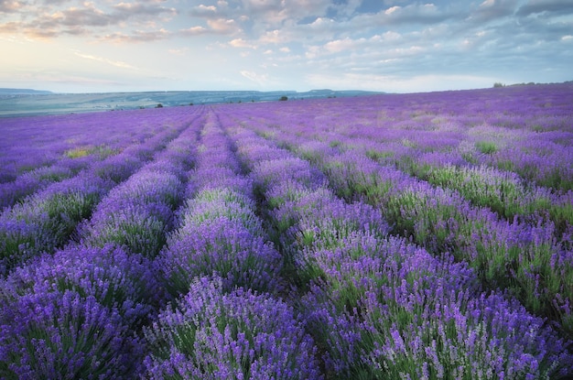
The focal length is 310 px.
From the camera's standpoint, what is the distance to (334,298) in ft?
5.90

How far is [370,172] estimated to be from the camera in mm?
4500

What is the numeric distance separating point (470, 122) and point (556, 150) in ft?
20.1

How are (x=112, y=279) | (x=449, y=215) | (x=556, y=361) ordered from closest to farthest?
(x=556, y=361) → (x=112, y=279) → (x=449, y=215)

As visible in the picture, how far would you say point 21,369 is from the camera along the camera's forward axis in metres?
1.19

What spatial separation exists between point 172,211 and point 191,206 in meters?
0.36

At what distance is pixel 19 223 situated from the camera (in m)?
2.85

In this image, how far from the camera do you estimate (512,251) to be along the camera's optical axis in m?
2.07

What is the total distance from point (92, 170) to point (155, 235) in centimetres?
415

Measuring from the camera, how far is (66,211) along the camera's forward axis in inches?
145

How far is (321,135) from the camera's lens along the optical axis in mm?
9391

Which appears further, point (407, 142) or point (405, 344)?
point (407, 142)

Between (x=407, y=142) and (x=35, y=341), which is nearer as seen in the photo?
(x=35, y=341)

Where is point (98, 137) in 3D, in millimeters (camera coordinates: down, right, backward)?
(-2252, -8118, -13180)

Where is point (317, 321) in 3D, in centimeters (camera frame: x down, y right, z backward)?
(75, 18, -175)

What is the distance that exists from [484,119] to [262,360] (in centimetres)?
1181

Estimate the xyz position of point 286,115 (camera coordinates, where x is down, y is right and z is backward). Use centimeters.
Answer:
(-471, 3, -1941)

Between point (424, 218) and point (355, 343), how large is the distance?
186 centimetres

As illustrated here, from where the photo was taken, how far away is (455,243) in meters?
2.44

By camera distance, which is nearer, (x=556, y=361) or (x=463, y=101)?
(x=556, y=361)

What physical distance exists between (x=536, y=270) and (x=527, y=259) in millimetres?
83

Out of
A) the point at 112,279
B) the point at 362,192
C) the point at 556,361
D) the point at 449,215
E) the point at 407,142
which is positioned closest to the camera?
the point at 556,361

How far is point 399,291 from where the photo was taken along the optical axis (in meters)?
1.66
